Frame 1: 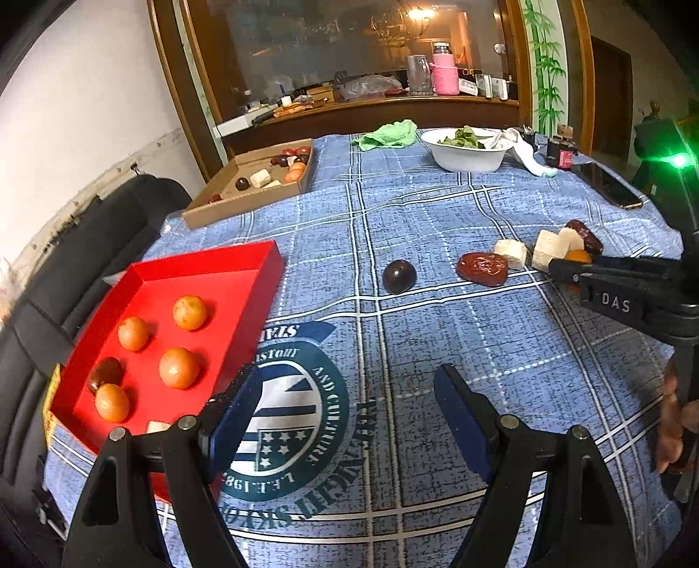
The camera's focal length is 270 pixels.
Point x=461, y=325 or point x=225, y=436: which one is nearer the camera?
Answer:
point x=225, y=436
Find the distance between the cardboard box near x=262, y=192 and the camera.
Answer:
35.0 centimetres
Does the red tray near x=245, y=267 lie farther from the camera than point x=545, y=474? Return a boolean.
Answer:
true
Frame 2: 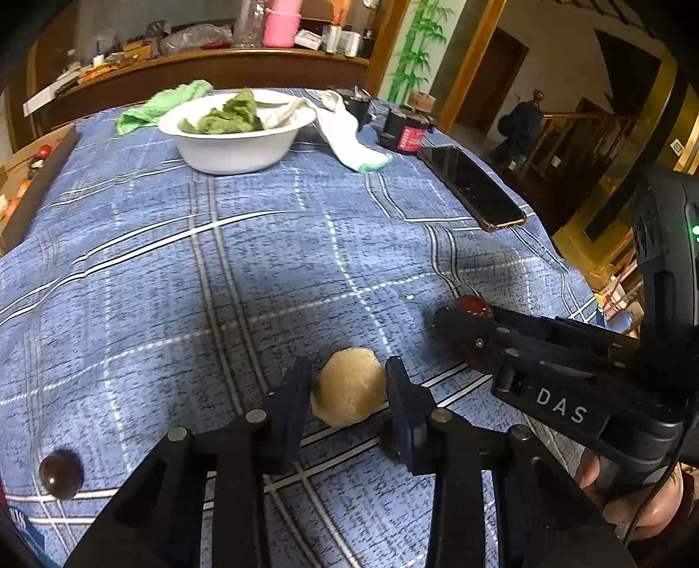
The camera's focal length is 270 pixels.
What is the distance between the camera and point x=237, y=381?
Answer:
12.0 centimetres
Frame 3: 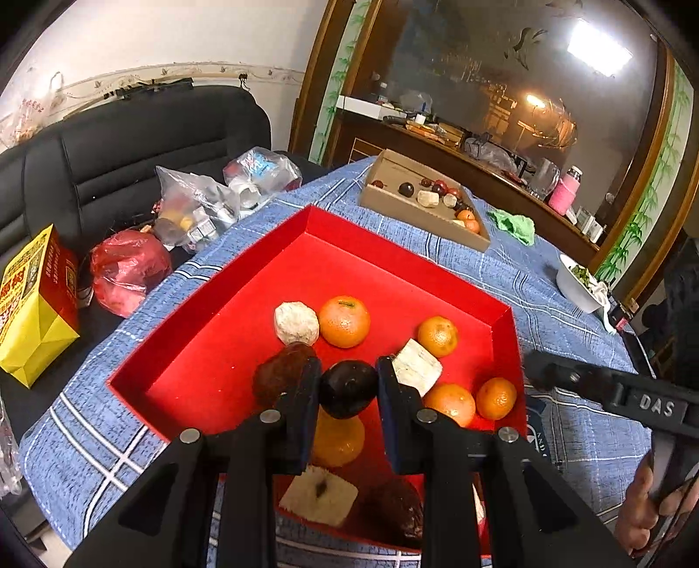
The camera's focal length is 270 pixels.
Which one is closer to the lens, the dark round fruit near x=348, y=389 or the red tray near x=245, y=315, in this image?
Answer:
the dark round fruit
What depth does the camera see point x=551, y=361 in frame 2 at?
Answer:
7.3 centimetres
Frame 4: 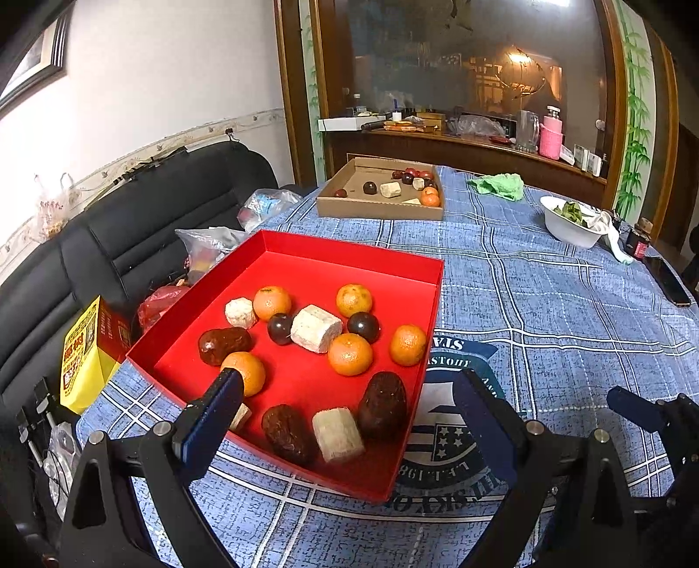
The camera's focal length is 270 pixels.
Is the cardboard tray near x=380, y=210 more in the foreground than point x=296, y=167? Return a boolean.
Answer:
true
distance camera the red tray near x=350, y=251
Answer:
30.8 centimetres
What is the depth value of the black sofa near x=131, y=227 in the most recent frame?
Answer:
74.3 centimetres
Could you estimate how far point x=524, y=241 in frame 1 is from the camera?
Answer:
23.0 centimetres
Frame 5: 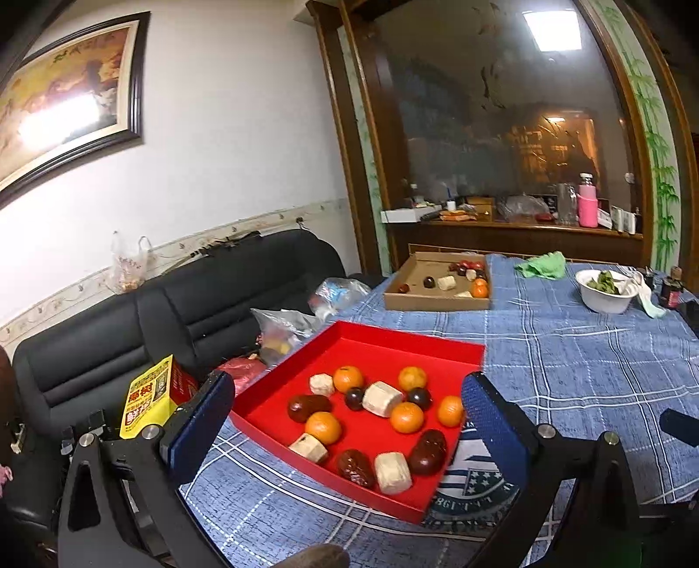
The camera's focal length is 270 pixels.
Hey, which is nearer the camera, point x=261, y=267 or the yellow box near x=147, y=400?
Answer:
the yellow box near x=147, y=400
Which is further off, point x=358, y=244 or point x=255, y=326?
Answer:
point x=358, y=244
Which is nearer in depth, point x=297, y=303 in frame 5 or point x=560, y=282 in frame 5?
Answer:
point x=560, y=282 in frame 5
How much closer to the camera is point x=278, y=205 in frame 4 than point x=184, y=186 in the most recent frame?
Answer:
16.9 centimetres
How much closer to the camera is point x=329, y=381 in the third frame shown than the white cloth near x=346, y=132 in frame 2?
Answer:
15.1 centimetres
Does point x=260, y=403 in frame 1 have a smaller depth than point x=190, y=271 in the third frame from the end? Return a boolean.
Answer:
true
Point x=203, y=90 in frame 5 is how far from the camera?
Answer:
100.4 centimetres
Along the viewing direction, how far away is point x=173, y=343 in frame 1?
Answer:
21.5 centimetres
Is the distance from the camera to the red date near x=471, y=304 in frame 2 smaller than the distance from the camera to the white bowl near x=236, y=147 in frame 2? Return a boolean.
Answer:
true
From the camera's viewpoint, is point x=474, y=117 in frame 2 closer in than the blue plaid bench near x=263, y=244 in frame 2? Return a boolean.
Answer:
false
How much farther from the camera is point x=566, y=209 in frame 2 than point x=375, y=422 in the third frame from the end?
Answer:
160.8 centimetres
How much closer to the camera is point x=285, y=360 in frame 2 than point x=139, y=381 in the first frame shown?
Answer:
5.2 centimetres
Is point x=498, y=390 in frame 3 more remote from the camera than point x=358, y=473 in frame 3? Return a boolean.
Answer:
true
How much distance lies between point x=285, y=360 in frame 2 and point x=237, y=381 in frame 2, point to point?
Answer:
2.8 centimetres
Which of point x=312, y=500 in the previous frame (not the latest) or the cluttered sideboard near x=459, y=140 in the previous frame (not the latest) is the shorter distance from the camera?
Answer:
point x=312, y=500 in the previous frame (not the latest)
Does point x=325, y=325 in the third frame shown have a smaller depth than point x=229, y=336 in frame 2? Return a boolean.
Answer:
false
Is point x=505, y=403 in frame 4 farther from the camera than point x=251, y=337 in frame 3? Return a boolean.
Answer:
false
